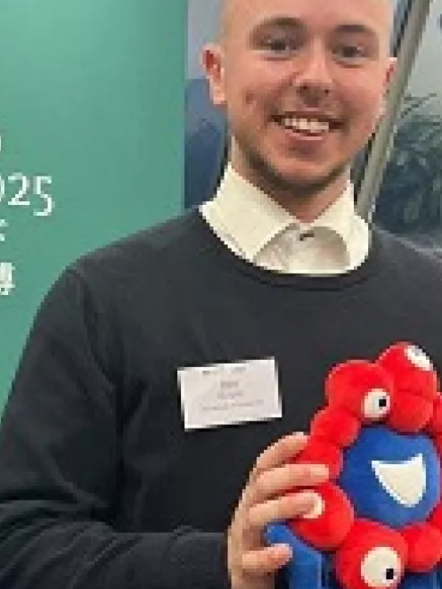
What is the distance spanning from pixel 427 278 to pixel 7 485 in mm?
473

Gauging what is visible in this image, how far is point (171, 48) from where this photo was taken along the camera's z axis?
2.53 m

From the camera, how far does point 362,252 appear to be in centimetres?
113

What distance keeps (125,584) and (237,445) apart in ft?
0.59

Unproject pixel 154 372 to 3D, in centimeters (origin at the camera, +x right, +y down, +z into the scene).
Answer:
(-6, 7, 102)

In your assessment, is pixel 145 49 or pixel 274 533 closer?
pixel 274 533

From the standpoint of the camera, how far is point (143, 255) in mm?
1095

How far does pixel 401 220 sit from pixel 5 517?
20.8 ft

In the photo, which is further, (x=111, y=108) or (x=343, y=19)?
(x=111, y=108)

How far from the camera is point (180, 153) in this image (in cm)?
256

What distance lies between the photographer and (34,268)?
233 centimetres

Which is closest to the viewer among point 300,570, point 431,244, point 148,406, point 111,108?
point 300,570

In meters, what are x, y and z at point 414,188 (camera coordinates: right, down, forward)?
(1.20, -0.65, 7.07)

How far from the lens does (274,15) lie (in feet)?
3.47

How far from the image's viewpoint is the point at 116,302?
41.4 inches

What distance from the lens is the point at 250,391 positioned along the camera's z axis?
1019 millimetres

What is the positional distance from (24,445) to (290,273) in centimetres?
30

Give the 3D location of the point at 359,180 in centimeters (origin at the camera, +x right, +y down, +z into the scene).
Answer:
(80, -65, 659)

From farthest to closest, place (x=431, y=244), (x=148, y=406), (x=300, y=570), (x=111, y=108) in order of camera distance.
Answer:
(x=431, y=244) > (x=111, y=108) > (x=148, y=406) > (x=300, y=570)

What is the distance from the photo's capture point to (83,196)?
7.87 feet

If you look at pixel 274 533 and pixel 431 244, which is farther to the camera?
pixel 431 244

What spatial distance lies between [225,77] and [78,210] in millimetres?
1317

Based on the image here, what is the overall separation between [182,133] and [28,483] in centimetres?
166
